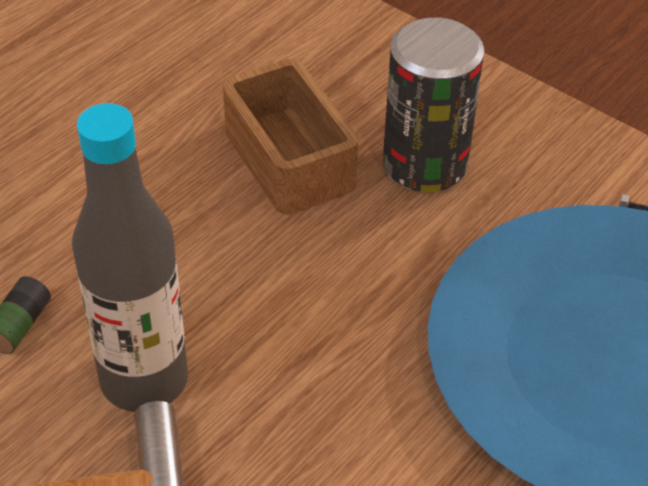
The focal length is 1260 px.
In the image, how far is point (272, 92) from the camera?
100.1cm

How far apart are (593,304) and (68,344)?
366 millimetres

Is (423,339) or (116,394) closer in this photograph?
(116,394)

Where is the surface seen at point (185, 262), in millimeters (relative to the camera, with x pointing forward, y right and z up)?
(915, -101, -14)

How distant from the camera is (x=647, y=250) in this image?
36.05 inches

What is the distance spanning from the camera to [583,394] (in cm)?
83.8

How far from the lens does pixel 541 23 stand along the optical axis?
226.3 centimetres

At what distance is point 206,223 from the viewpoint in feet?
3.09

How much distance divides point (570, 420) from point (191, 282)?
28.1 cm

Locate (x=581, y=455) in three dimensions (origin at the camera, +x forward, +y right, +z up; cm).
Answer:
(80.2, 16.3, -13.4)

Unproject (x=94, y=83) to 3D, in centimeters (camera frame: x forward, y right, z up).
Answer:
(104.5, -19.1, 13.3)

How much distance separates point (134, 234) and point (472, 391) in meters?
0.26

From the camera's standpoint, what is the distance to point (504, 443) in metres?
0.80

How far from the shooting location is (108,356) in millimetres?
788

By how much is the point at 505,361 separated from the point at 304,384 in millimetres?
137

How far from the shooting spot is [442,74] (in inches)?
34.46

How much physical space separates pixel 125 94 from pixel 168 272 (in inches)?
12.95

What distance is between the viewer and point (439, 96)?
888 millimetres

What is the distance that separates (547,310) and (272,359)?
19.6 centimetres
